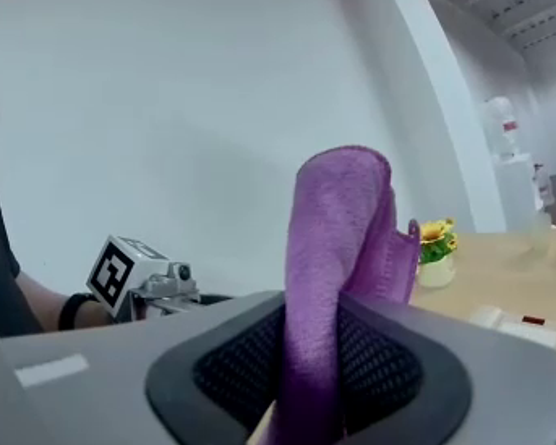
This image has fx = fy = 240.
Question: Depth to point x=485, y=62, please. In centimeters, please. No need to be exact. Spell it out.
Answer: two hundred ten centimetres

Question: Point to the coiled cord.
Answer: not in view

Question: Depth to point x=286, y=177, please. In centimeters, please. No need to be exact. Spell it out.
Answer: ninety-one centimetres

